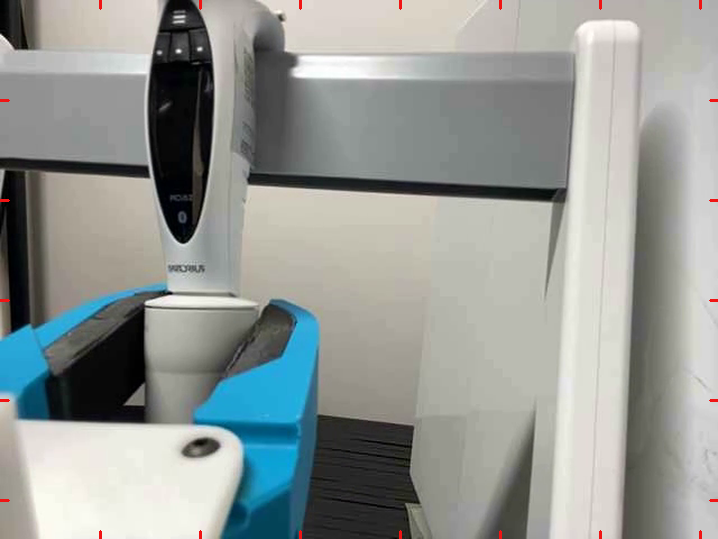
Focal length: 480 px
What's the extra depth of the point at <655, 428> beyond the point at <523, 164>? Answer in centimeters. 2.3
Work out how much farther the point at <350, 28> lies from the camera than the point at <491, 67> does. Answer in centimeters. 50.1
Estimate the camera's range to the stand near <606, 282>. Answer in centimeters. 14.7
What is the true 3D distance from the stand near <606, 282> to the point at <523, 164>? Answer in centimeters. 4.4
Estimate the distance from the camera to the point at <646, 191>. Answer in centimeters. 18.5
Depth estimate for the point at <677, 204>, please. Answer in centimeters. 17.2
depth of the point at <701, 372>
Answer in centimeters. 15.9
